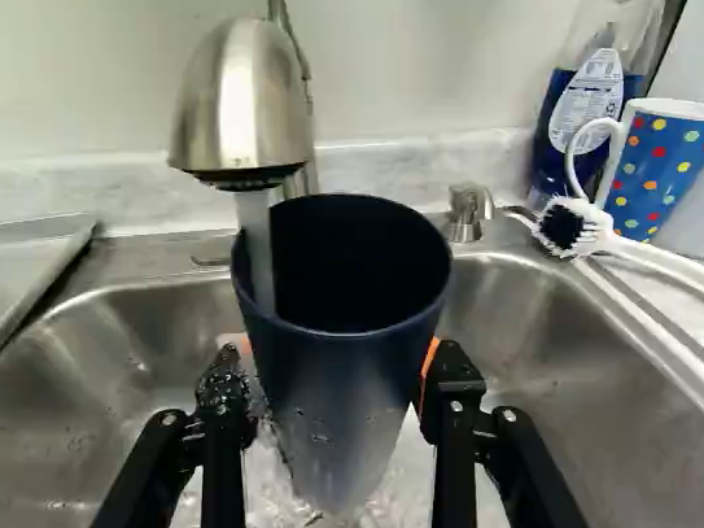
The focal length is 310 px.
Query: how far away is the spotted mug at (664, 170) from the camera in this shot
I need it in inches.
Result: 11.3 in
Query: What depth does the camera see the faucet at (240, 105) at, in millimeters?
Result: 100 mm
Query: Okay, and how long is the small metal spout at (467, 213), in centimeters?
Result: 6.9 cm
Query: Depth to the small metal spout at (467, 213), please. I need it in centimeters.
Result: 35.9 cm
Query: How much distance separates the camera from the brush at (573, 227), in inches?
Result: 12.3 in
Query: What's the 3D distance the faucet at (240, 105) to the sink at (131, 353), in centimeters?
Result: 35.3 cm
